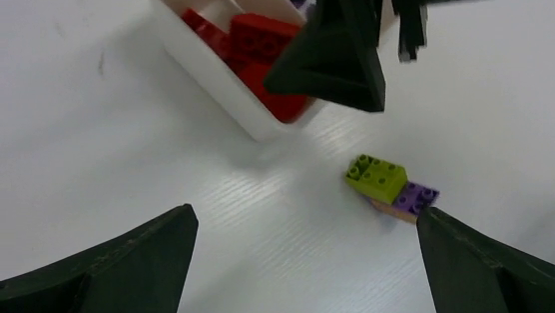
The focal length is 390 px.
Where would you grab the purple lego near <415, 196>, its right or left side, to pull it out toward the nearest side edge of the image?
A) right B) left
A
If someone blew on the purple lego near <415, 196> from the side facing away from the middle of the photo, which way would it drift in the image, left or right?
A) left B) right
A
